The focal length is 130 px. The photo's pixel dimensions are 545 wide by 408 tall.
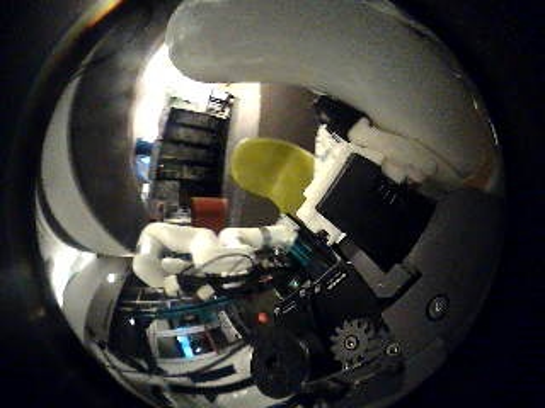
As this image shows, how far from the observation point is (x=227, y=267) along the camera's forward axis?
0.333 metres

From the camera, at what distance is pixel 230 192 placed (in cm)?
323.9

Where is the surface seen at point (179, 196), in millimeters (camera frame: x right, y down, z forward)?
(-2519, -124, 3112)

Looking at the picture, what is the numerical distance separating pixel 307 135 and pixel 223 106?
3.463 metres

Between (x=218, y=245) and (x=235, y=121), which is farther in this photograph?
(x=235, y=121)

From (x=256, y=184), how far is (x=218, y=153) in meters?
3.025

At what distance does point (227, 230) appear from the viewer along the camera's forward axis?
0.481 meters

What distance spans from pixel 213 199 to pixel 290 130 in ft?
7.220

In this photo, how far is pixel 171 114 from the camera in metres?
2.353

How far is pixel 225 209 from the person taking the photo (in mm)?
2927

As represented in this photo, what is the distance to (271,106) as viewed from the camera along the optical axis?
2.030 metres

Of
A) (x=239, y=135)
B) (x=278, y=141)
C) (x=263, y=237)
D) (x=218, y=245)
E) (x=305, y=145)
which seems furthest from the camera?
(x=239, y=135)

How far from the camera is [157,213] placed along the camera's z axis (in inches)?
131.48

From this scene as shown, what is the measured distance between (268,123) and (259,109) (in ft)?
1.713

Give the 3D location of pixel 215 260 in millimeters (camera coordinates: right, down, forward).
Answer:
(-150, 163, 314)

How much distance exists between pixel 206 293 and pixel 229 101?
4823mm

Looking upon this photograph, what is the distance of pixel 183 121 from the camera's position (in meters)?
2.603

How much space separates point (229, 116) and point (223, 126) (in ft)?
1.762

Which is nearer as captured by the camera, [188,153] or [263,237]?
[263,237]

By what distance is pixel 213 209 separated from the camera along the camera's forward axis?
107.50 inches

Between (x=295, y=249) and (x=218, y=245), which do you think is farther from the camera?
(x=295, y=249)

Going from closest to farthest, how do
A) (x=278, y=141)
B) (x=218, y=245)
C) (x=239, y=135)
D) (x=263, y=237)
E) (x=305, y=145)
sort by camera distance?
(x=218, y=245) → (x=263, y=237) → (x=278, y=141) → (x=305, y=145) → (x=239, y=135)

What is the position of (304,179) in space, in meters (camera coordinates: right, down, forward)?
(0.251, -0.165, 0.967)
